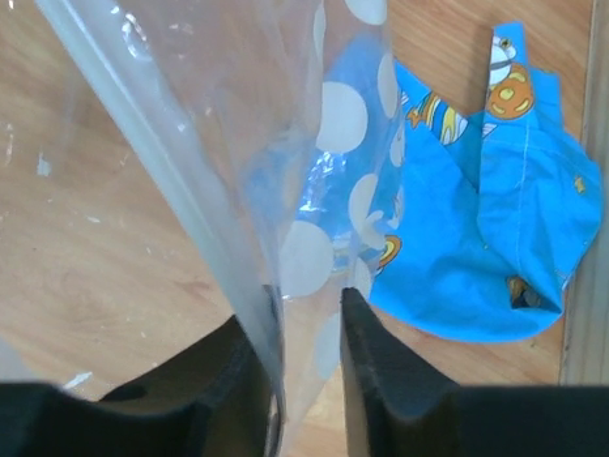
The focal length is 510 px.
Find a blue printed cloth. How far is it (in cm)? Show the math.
Pixel: (498, 227)
Edge pixels: (477, 341), (513, 23)
Size in pixels = sqrt((513 - 477)^2 + (341 - 23)^2) = 320 px
Actual size ≈ 20.0 cm
Distance from the camera = focal length * actual size / size in pixels = 510 * 20.0 / 320 = 31.9 cm
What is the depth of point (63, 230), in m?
0.31
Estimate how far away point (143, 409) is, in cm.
6.4
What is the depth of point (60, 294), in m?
0.31
